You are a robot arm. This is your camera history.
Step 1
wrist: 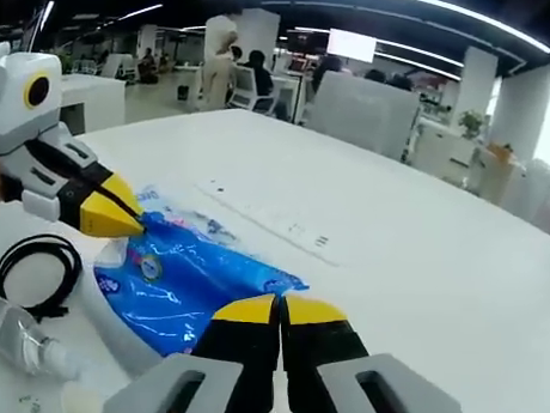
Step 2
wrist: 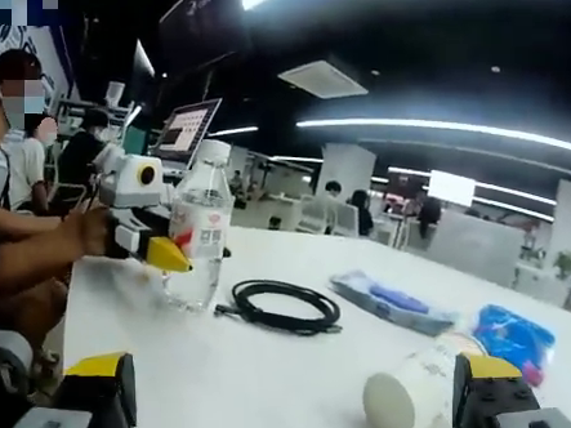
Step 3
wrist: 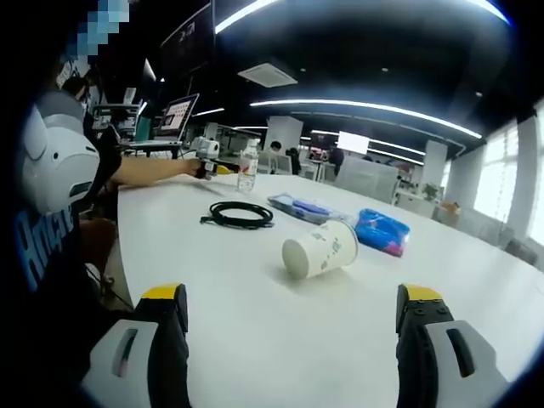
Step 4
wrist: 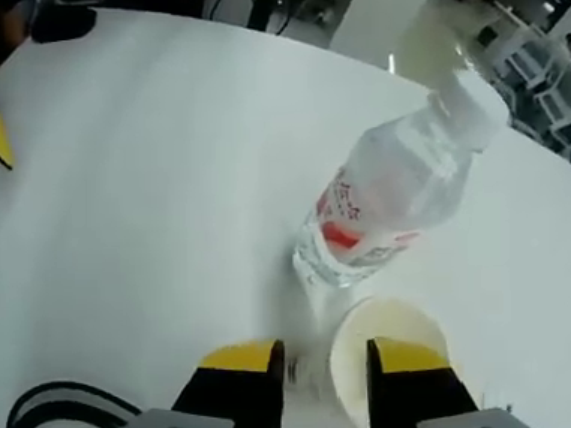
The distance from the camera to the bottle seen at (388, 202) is 14.0 cm.
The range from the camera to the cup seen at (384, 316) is 14.5 cm.
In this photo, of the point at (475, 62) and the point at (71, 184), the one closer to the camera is the point at (71, 184).
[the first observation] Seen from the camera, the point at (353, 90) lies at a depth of 97.8 cm.
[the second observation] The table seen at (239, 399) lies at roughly 15.7 cm from the camera.
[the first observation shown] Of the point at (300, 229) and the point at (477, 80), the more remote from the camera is the point at (477, 80).
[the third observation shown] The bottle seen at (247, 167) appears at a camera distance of 56.0 cm.
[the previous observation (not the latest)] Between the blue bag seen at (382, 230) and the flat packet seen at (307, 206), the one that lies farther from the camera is the flat packet.
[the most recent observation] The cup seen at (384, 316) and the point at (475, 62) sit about 385.6 cm from each other.
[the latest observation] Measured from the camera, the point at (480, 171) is 37.8 cm away.
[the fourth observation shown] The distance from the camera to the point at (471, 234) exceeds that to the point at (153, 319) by 12.2 cm.
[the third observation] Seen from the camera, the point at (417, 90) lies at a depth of 213.4 cm.
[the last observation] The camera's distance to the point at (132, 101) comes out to 27.1 cm.
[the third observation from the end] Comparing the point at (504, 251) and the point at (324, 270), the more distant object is the point at (504, 251).
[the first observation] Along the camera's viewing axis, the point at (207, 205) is 36.9 cm out.
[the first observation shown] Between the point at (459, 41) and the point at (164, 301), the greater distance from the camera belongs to the point at (459, 41).
